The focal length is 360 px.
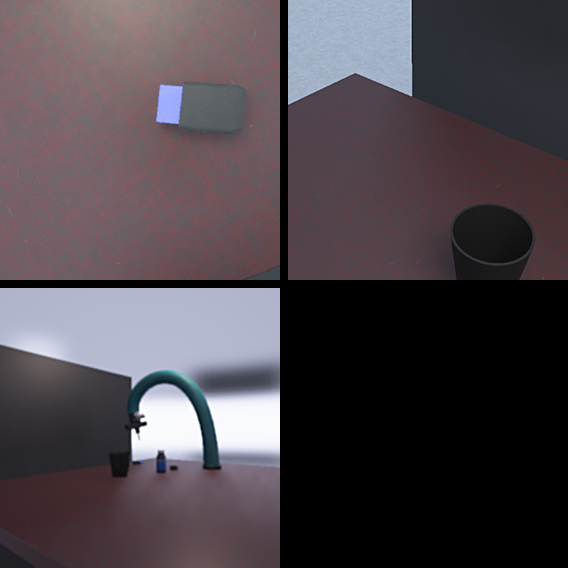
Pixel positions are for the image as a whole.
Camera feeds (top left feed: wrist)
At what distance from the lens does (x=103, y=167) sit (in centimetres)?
26.4

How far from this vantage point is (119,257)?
275 mm

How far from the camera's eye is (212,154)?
0.831ft

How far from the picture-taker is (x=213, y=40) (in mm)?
241

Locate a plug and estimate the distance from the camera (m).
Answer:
[203, 107], 0.229 m
